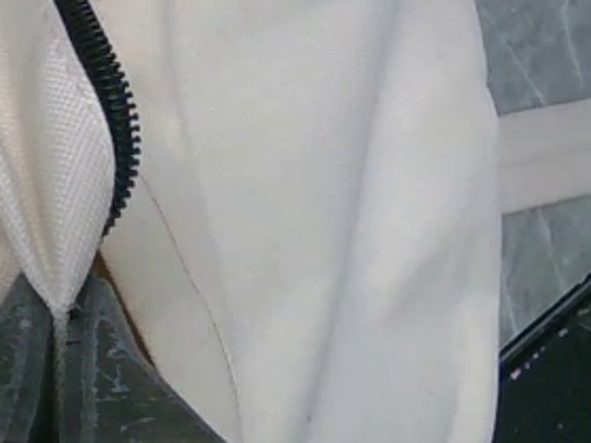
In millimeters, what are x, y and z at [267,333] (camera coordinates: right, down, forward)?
(-8, 30, 250)

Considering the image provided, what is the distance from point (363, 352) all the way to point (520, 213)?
7.85 inches

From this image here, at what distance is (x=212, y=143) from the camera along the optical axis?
0.246 metres

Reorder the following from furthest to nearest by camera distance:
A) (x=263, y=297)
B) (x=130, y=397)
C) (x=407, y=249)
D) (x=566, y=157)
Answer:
(x=566, y=157) → (x=407, y=249) → (x=263, y=297) → (x=130, y=397)

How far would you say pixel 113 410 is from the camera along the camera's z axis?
0.087 m

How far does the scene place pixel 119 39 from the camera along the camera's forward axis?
0.731 feet

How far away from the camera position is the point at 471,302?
33.3cm

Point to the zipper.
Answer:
(83, 43)

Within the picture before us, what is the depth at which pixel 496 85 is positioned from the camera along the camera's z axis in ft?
1.570

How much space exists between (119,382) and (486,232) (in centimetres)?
25.6

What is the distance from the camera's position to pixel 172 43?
0.238 meters

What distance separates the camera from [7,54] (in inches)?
6.23

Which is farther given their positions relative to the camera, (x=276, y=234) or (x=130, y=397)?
(x=276, y=234)

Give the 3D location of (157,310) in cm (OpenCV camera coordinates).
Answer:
(-3.3, 2.1, 21.6)

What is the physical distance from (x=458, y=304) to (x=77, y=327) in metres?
0.233

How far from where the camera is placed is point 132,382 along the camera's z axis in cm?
9.6

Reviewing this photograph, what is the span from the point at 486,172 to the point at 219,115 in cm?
12.1

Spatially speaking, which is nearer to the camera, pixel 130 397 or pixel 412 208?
pixel 130 397
